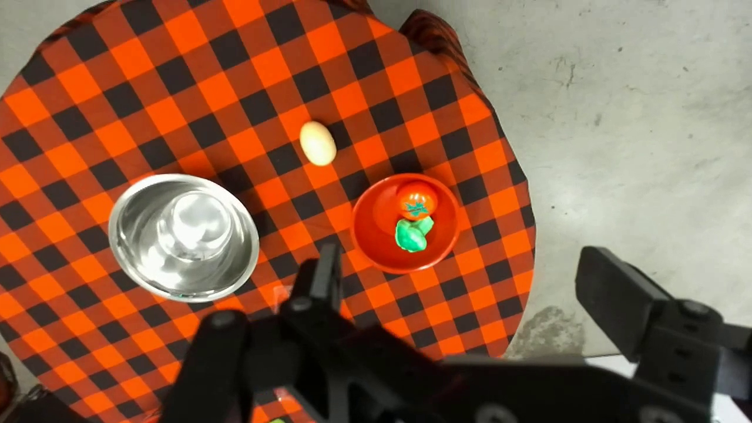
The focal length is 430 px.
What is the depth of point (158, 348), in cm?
75.8
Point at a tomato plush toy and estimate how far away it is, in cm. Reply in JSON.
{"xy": [418, 200], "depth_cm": 62.8}
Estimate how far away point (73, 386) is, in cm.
78.3
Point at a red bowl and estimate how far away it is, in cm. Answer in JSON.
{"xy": [376, 249], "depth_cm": 65.6}
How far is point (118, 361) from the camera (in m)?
0.766
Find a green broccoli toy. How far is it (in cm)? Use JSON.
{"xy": [410, 235], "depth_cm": 63.6}
